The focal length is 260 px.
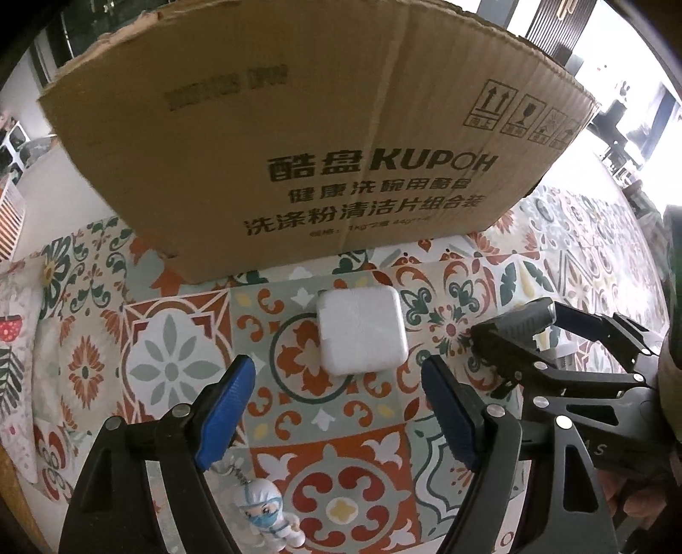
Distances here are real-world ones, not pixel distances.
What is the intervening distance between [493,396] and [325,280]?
142mm

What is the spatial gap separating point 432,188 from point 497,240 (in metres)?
0.119

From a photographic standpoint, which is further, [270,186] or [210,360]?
[210,360]

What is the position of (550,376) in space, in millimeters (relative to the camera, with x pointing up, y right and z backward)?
(-37, 92, -81)

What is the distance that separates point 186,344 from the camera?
0.144 m

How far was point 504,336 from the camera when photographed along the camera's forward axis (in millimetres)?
131

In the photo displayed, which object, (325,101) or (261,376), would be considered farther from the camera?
(261,376)

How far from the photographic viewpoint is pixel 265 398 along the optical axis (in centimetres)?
13.8

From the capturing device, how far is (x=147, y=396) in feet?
0.420

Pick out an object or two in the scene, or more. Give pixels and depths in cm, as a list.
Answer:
- small masked figure keychain (267,509): 9.6 cm
- white square charger (361,336): 12.7 cm
- cardboard box (323,141): 7.7 cm

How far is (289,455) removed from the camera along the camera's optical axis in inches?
5.03

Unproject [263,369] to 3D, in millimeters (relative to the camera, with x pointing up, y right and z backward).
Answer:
(-47, -44, -144)

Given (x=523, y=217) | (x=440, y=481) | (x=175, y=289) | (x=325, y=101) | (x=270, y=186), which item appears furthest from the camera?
(x=523, y=217)

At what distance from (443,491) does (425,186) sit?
0.185 meters

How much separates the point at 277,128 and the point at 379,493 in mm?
186

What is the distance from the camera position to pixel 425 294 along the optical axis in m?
0.170

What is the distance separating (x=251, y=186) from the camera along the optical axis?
0.291 ft

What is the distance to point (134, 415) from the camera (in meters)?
0.121
